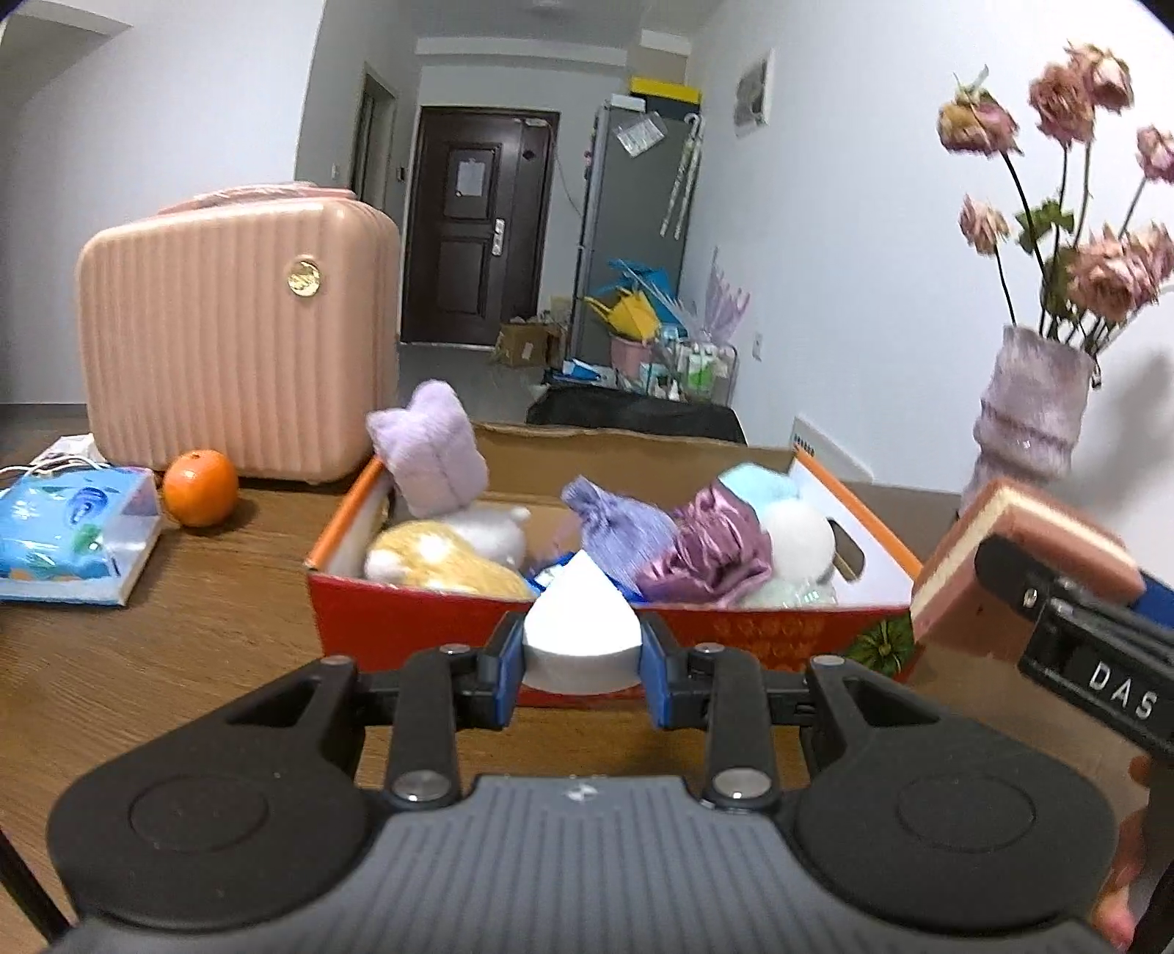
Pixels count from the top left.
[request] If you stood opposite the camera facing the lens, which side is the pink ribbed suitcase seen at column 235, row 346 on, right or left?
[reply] Right
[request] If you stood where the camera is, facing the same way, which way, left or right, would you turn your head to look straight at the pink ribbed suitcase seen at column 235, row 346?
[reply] Left
